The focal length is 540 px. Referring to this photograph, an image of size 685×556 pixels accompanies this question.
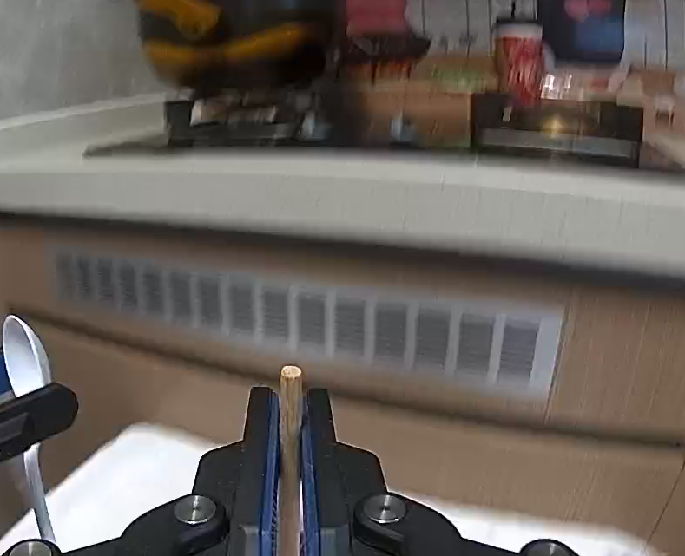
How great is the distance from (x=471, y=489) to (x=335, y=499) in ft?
1.49

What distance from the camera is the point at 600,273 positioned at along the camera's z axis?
38.3cm

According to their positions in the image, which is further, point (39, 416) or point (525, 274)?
point (525, 274)

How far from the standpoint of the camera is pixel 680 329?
1.211 feet

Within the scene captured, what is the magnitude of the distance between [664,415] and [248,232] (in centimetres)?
41.2

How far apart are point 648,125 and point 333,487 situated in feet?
3.07

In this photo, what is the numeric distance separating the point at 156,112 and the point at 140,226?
604 mm

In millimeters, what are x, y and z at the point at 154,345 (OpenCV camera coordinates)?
(-218, 80, 593)

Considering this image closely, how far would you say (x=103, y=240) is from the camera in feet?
1.83

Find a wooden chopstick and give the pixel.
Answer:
(289, 543)

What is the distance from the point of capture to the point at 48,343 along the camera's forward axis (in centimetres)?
66.9

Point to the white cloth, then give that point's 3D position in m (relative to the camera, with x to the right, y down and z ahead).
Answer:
[137,474], at (-0.223, 0.221, 0.536)

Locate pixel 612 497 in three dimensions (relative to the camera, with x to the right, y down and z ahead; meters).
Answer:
(0.264, 0.210, 0.438)

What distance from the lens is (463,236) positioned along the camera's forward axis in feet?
1.27

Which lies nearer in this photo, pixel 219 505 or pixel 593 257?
pixel 219 505

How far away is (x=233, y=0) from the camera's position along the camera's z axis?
0.57 meters

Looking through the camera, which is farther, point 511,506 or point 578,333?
point 511,506

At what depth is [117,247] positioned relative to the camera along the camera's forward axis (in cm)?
55.4

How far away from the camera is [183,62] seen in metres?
0.63
